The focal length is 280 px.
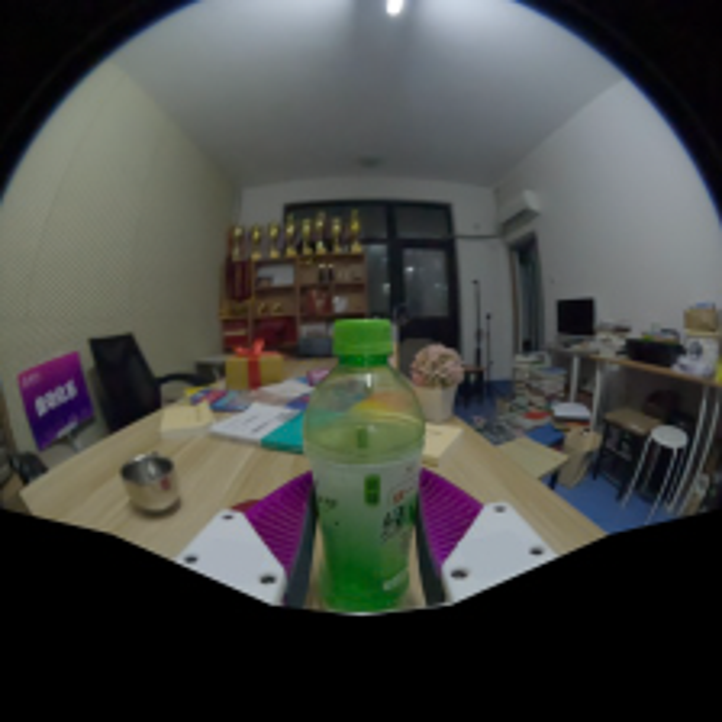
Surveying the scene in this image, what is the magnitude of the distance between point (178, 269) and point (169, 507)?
248.5 centimetres

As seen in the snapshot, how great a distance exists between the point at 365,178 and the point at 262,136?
1620 millimetres

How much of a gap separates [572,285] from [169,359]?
12.381 feet

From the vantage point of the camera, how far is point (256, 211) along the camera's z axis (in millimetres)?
3168

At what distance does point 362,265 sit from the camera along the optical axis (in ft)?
10.640

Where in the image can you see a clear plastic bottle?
(365, 468)

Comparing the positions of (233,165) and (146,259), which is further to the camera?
(233,165)

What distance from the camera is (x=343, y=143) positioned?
237.5 cm

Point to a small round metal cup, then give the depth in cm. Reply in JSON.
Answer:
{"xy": [149, 485], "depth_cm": 21.9}

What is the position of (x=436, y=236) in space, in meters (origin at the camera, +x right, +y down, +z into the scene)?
(1.003, -1.662, 3.479)

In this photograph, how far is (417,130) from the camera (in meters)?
2.112

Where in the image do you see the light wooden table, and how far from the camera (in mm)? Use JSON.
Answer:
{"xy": [195, 485], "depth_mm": 313}

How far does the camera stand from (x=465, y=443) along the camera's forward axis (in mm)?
477

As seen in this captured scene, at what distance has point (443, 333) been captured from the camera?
12.040 feet

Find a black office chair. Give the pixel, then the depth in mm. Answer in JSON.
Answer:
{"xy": [124, 378], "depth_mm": 1170}

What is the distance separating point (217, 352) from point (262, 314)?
2.303ft

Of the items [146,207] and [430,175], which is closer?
[146,207]

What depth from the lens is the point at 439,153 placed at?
2550 millimetres

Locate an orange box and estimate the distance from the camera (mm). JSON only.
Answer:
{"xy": [253, 369], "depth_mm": 871}

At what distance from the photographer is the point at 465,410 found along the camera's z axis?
9.431 ft

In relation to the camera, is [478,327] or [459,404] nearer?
[459,404]

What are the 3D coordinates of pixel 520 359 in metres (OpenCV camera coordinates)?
(1.341, 0.000, 2.130)
